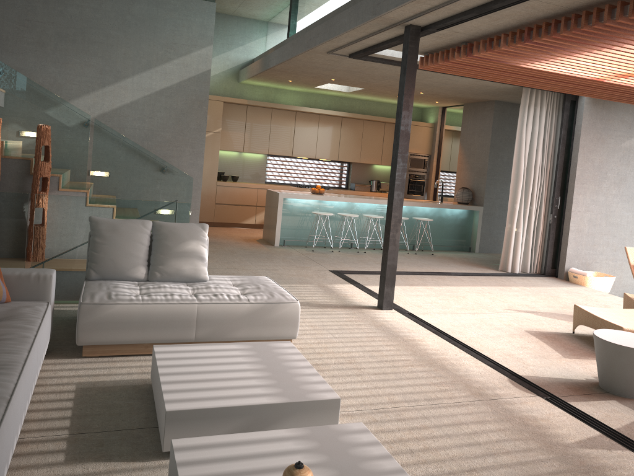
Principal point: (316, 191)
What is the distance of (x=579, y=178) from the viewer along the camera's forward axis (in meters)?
8.55

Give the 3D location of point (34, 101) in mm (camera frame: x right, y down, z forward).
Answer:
(-3398, -1089, 6578)

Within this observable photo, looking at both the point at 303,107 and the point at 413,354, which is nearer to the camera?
the point at 413,354

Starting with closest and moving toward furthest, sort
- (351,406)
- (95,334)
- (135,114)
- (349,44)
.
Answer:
(351,406) < (95,334) < (349,44) < (135,114)

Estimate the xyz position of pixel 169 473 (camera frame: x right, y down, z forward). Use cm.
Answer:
(-62, 118, 229)

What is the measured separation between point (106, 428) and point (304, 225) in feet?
22.2

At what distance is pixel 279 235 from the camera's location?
30.2ft

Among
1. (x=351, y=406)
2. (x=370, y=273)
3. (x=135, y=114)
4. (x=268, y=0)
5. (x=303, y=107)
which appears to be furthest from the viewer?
(x=303, y=107)

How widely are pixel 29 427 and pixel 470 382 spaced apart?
9.29 feet

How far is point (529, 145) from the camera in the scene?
28.6ft

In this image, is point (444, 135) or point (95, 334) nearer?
point (95, 334)

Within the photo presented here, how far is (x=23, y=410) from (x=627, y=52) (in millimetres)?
5486

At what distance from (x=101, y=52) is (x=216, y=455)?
7105 mm

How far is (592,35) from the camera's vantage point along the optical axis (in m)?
4.66

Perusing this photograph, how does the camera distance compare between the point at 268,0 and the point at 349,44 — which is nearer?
the point at 349,44

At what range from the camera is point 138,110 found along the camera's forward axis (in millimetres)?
8250

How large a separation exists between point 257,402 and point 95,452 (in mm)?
795

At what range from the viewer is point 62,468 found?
2.47m

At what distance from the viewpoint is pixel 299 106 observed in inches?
443

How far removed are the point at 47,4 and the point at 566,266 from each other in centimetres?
865

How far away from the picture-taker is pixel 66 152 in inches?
266

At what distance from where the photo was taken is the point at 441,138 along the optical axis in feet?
40.4

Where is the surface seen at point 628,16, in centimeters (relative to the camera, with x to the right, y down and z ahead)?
(232, -131, 408)
